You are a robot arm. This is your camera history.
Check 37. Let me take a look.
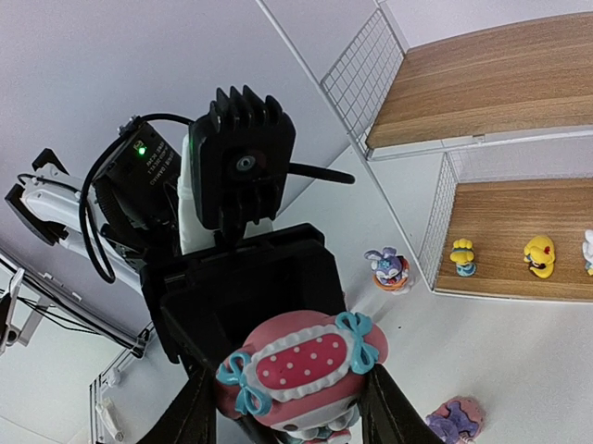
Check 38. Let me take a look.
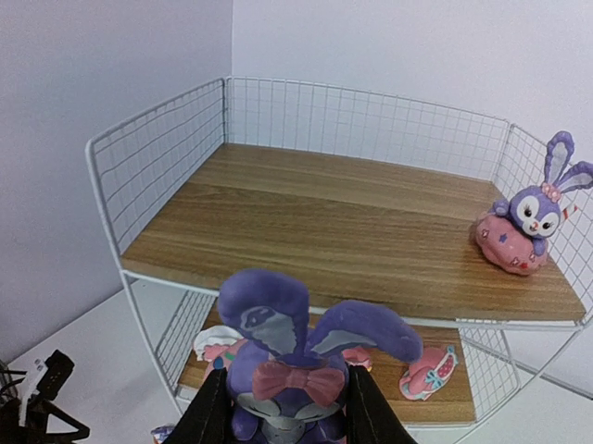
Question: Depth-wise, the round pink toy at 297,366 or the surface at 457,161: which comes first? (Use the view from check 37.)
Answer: the round pink toy at 297,366

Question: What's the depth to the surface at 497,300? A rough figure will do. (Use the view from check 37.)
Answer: around 33 centimeters

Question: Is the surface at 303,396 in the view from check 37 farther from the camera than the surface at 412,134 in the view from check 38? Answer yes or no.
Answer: no

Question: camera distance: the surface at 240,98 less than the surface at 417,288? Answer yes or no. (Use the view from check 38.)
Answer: no

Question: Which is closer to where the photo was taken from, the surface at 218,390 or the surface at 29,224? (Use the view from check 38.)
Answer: the surface at 218,390

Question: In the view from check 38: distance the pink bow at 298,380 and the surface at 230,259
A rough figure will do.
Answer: around 10 centimeters

